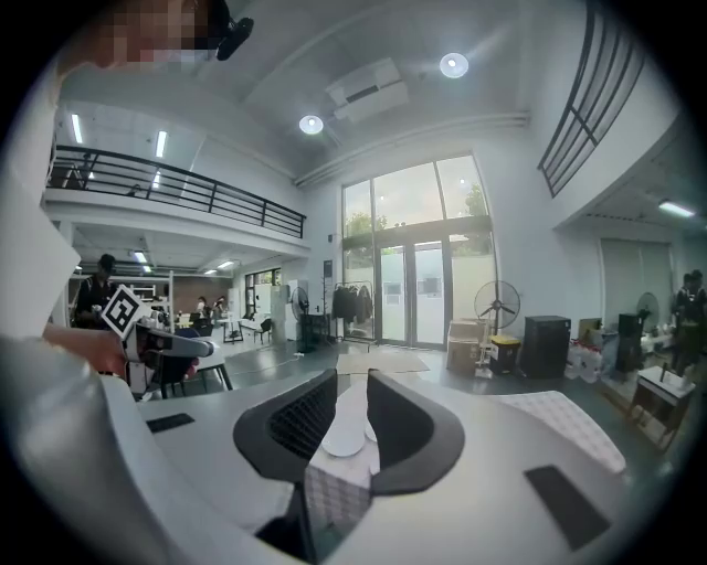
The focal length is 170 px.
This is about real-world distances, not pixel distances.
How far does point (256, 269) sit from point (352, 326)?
408.8cm

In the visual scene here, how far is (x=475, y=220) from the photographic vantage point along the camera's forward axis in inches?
111.59

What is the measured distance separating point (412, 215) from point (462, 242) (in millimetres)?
1248

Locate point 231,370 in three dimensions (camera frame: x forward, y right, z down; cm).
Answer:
(209.2, -197.3, 136.3)

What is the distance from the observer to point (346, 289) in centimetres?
368.9

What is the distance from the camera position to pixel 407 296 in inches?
140.00

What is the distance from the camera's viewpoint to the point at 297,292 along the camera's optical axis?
3.883 metres

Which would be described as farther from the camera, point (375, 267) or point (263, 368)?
point (375, 267)

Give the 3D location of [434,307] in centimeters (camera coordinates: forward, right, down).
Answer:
(326.7, 167.5, 47.5)

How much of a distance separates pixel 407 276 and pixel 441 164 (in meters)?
2.856

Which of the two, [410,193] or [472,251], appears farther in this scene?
[410,193]

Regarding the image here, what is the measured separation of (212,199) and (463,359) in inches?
206.44

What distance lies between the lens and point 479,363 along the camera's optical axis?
2.082m

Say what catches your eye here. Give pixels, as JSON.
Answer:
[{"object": "tall windows", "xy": [414, 255]}]

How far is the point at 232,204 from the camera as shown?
2665 mm

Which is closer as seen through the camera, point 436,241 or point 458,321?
point 458,321

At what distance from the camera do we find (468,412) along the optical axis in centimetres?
53.2

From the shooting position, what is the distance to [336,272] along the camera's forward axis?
13.278 ft
